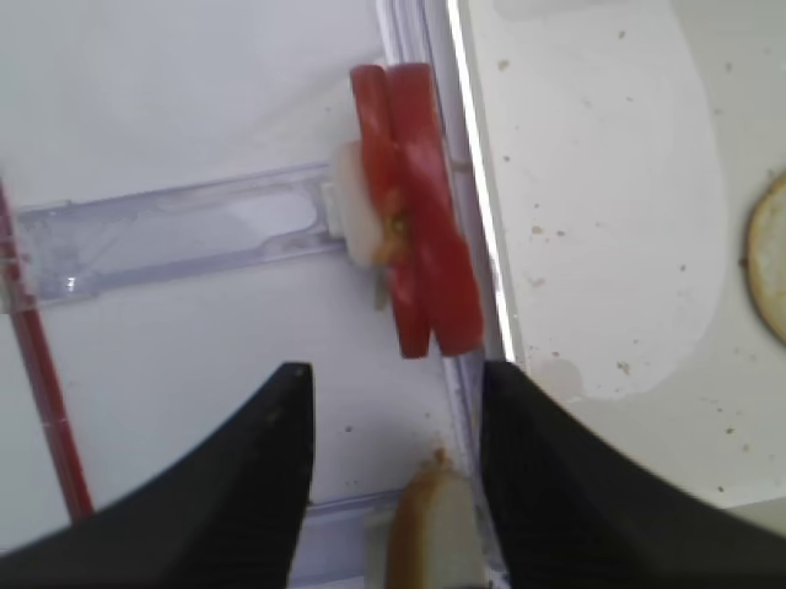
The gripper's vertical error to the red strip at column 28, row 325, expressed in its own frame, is 1.6 inches down.
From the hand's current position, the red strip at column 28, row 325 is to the left.
